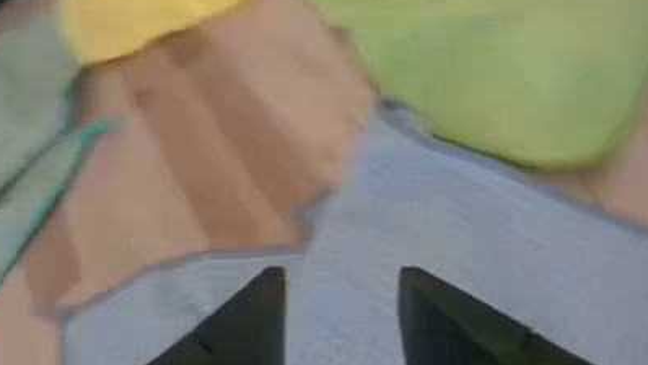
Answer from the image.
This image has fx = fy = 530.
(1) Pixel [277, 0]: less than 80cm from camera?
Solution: Yes.
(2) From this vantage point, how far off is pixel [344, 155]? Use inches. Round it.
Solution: 13in.
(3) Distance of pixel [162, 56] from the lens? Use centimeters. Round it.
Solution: 43cm.
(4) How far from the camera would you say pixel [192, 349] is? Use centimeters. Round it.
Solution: 7cm.
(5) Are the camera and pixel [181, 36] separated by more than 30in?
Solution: No.
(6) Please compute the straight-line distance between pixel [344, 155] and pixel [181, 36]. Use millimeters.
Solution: 200mm.
